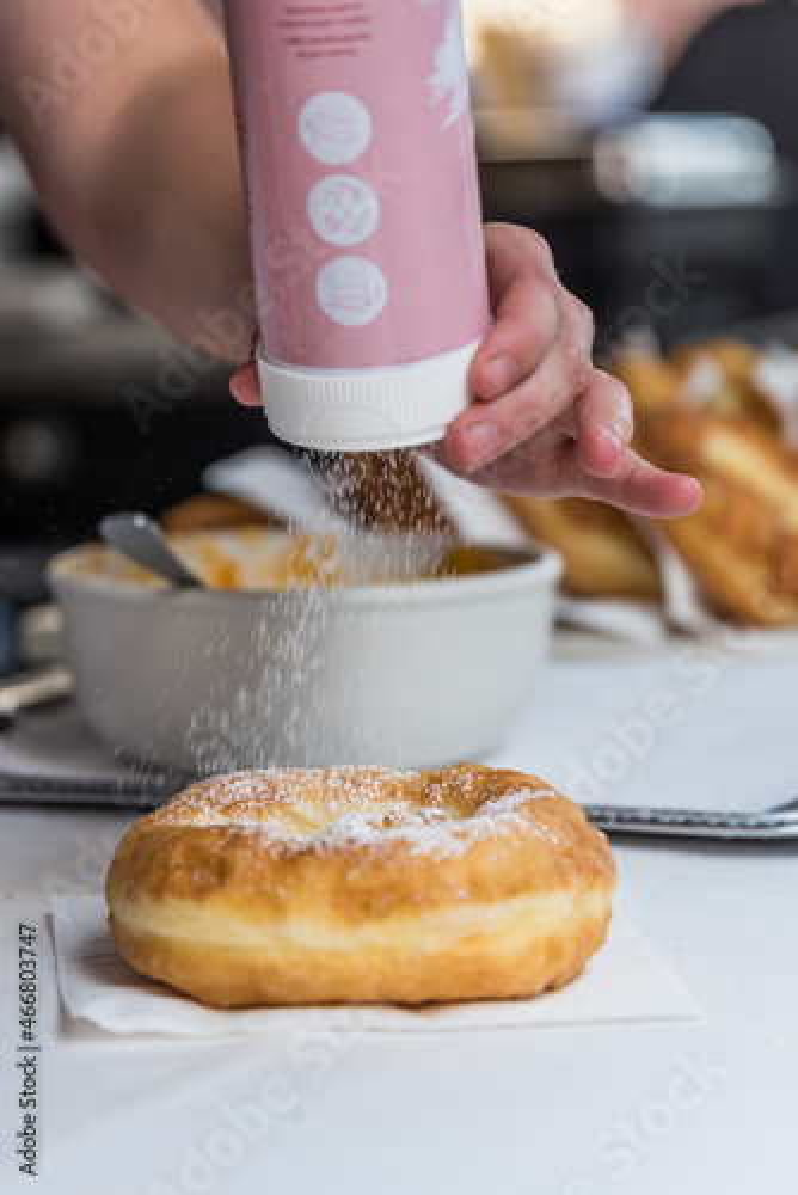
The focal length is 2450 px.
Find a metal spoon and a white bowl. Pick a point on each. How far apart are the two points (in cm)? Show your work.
Metal spoon: at (146, 546), depth ≈ 73.8 cm
White bowl: at (309, 663), depth ≈ 72.1 cm
Offset in the image plane ≈ 6.1 cm
Depth offset = 73.8 − 72.1 = 1.7 cm
Straight-line distance = √(offset in the image plane² + depth offset²) = √(6.1² + 1.7²) = 6.3 cm
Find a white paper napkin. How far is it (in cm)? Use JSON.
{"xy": [182, 1016], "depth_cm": 55.7}
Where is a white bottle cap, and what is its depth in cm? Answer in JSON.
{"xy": [366, 402], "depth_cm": 55.6}
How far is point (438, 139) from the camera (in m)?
0.550
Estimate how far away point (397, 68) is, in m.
0.539
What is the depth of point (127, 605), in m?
0.734
